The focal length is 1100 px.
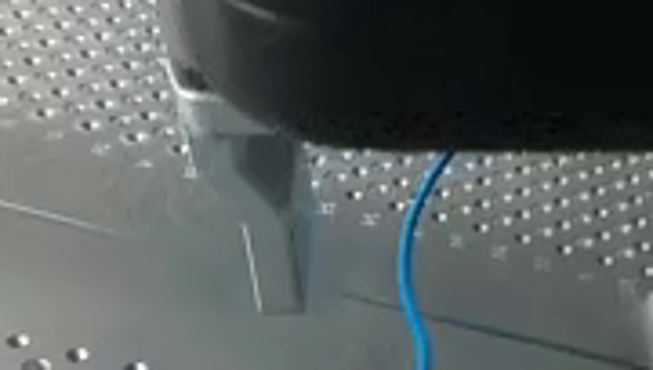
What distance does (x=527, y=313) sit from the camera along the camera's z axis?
45.3 centimetres

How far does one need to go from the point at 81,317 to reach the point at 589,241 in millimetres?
238

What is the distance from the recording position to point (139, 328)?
400 millimetres

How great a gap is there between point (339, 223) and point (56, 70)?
157 mm

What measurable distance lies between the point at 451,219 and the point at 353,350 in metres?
0.108

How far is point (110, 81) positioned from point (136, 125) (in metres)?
0.037

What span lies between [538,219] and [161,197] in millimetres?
175

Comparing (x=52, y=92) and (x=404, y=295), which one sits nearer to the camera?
(x=404, y=295)

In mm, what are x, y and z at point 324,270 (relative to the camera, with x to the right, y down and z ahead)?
(-1, 35, 449)

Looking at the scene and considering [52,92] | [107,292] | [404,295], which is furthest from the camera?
[52,92]

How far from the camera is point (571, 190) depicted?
54.1 cm

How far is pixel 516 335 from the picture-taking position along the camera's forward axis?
1.444 ft

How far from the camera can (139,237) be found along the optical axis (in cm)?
44.2

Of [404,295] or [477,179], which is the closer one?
[404,295]

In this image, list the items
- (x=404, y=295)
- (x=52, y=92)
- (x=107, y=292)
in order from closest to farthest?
(x=107, y=292) → (x=404, y=295) → (x=52, y=92)

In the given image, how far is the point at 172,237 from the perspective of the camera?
0.446m

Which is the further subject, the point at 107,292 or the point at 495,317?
the point at 495,317

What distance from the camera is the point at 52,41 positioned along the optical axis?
0.552m

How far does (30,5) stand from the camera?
57.6 centimetres

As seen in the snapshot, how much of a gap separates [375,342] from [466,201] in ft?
0.388

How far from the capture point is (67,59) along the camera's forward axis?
54.3 cm

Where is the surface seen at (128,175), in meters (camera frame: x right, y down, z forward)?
(-0.083, -0.004, 0.474)

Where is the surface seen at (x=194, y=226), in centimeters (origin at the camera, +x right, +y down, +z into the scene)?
(-5.4, 1.7, 45.5)
